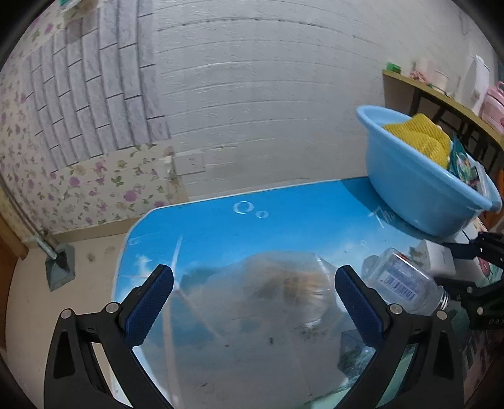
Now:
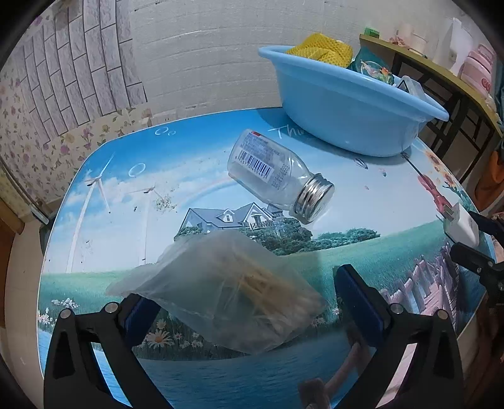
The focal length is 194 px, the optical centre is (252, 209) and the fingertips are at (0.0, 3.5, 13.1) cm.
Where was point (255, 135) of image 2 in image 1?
[403, 260]
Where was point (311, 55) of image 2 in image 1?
[425, 147]
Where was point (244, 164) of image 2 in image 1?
[390, 288]
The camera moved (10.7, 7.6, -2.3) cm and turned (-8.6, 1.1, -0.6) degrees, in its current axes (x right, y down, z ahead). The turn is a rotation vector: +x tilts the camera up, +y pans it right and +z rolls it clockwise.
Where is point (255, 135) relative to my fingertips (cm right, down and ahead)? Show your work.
In image 1: (403, 260)
Lens distortion: too large to triangulate
Depth by eye ≈ 13.9 cm
Right of the camera ≈ 0.2 cm
Down from the camera ≈ -5.6 cm
From the fingertips = (right, down, depth) - fingertips = (0.2, -5.6, 13.9) - (0.0, 3.5, 13.1) = (0.2, -9.1, 0.8) cm
If I closed now, would that point be between the fingertips? no
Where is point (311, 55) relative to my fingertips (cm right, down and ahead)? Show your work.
In image 1: (425, 147)
Lens distortion: too large to triangulate
Depth by eye ≈ 14.1 cm
Right of the camera ≈ 5.9 cm
Down from the camera ≈ -15.4 cm
From the fingertips = (right, down, depth) - fingertips = (5.9, -15.4, 14.1) - (0.0, 3.5, 13.1) = (5.9, -18.9, 1.0) cm
If I closed now, would that point be between the fingertips? no
